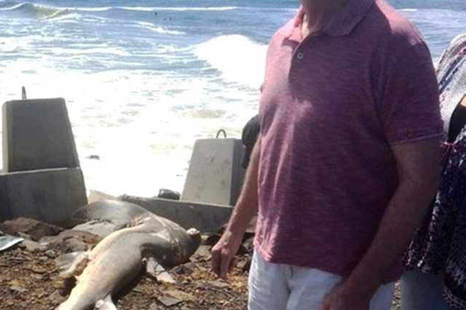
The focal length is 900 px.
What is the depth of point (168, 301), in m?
5.418
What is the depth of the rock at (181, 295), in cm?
556.1
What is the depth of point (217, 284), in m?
5.918
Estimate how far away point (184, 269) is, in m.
6.576
